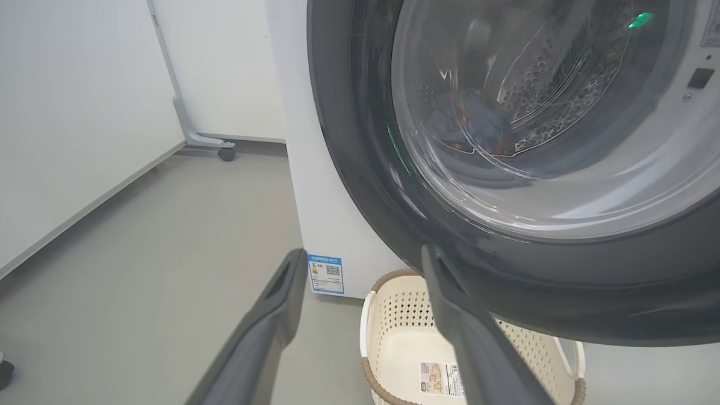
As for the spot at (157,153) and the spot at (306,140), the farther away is the spot at (157,153).
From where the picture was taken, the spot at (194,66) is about 98 centimetres away.
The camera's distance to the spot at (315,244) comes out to 49 centimetres.
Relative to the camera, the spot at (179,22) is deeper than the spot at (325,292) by 36 centimetres.
